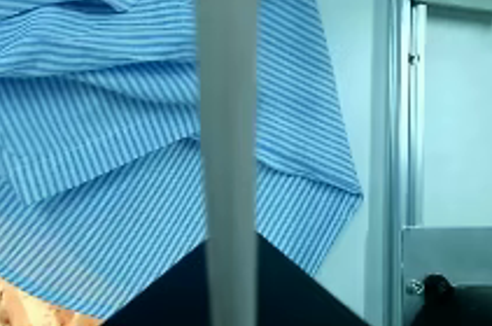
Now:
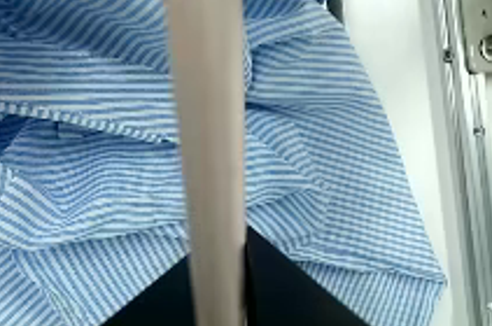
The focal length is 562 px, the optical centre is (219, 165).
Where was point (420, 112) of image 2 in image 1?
[360, 34]
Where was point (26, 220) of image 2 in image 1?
out of view
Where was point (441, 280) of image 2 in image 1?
[357, 192]
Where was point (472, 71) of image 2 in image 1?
[414, 0]
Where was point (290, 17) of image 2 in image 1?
out of view
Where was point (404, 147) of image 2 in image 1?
[340, 63]
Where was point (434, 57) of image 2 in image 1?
out of view
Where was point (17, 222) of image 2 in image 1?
out of view
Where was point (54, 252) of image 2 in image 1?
out of view
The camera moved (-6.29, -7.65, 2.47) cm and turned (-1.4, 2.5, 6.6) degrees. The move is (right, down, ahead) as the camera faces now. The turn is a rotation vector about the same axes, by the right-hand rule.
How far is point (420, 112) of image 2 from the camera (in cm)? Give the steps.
Match in image 1: (360, 34)
Lens distortion: small
Without the rotation = (360, 34) rotated by (1.4, -2.5, -6.6) degrees = (318, 7)
Shift in y = 7 - 112 = -105 px
Pixels from centre = 7 - 165 = -158 px
Depth = (focal length * move down - pixels from centre * move ahead) / shift = (562 * (-7.65) - (-158) * 2.47) / (-105) = (-4299.3 - (-390.26)) / (-105) = -3909.04 / (-105) = 37.2 cm
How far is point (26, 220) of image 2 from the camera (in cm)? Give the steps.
Match in image 1: out of view, so can't triangulate
Estimated depth ~ 24.8 cm
